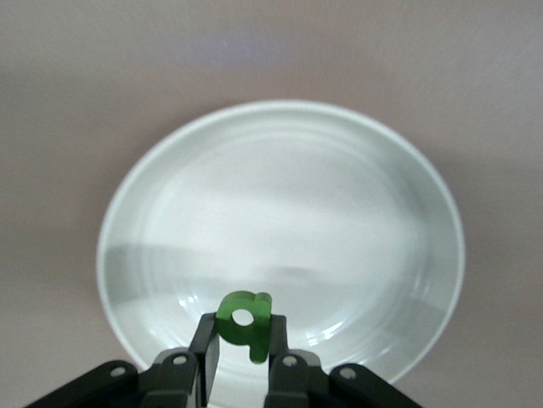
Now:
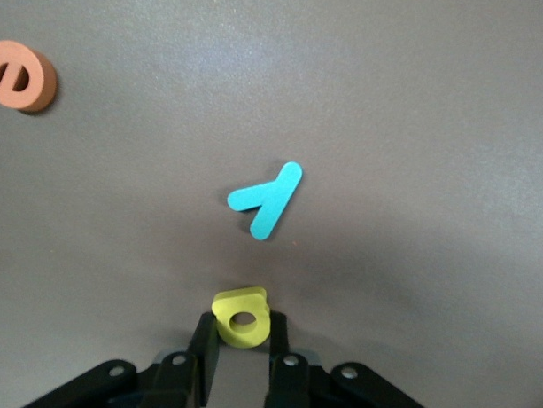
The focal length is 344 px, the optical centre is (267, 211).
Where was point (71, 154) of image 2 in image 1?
out of view
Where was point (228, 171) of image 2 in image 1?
out of view
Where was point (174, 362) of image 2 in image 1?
on the gripper
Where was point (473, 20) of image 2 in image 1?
out of view
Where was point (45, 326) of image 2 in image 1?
out of view
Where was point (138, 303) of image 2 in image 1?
out of view
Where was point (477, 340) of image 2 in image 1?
[5, 149]
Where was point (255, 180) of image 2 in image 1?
out of view
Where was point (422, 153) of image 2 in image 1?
out of view
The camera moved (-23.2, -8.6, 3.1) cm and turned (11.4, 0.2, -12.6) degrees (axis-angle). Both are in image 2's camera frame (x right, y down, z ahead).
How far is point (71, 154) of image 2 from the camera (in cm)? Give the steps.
Same point in image 1: out of view, so can't triangulate
Depth ~ 14.8 cm
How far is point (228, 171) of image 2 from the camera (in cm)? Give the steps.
Same point in image 1: out of view, so can't triangulate
Depth ~ 14.7 cm
